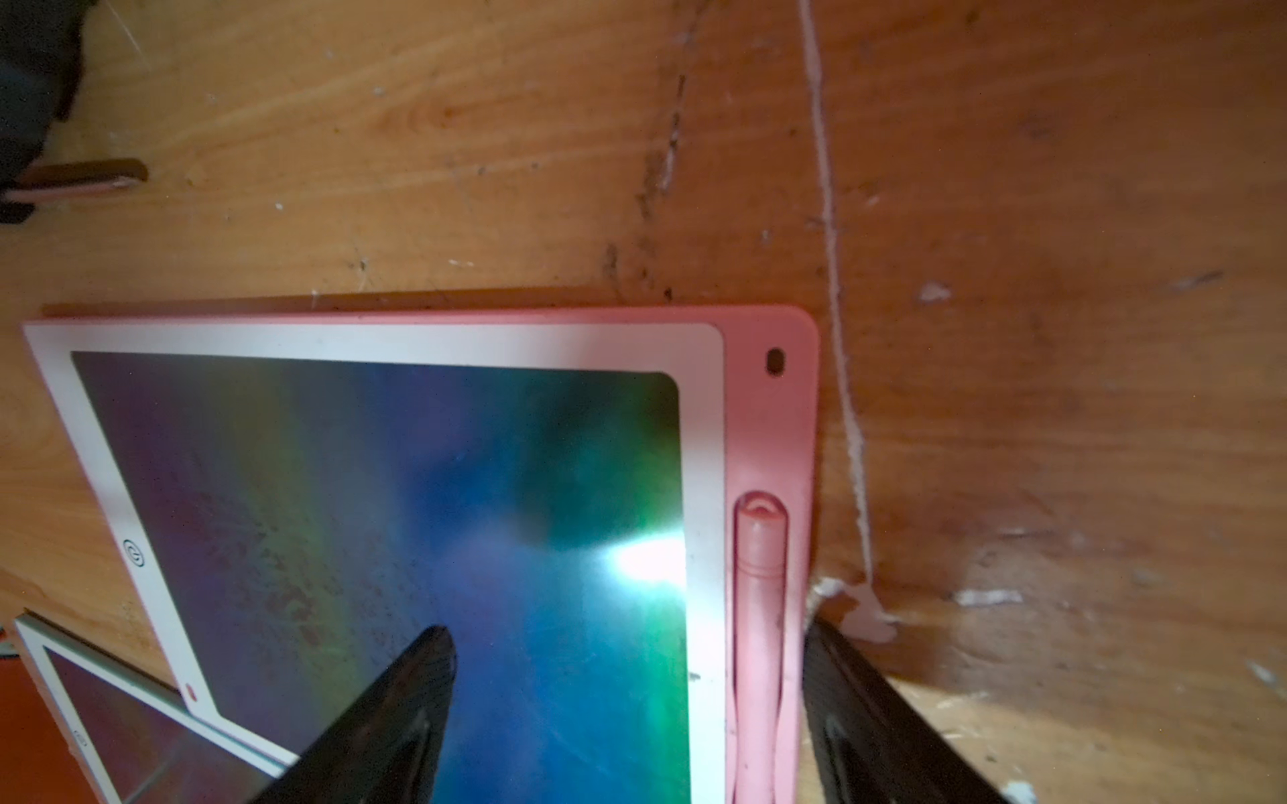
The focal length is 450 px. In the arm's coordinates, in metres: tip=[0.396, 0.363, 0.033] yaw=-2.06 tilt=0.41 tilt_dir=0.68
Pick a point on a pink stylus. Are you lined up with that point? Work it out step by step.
Pink stylus: at (761, 591)
Going straight down, the gripper lands at: (650, 618)
Error right in the picture ≈ 0.024 m
Error up in the picture ≈ 0.014 m
Picture right, in the arm's axes = (cos(yaw), sin(yaw)) = (cos(-2.06), sin(-2.06)) = (-0.470, -0.883)
Picture up, in the arm's axes = (-sin(yaw), cos(yaw)) = (0.883, -0.470)
Move = error right × picture right + error up × picture up = 0.024 × (-0.470, -0.883) + 0.014 × (0.883, -0.470) = (0.001, -0.028) m
New position = tip + move = (0.396, 0.363) + (0.001, -0.028) = (0.397, 0.335) m
Length of the move = √(0.001² + (-0.028)²) = 0.028 m
Lined up (within 0.02 m)? 0.028 ≥ 0.02, so no
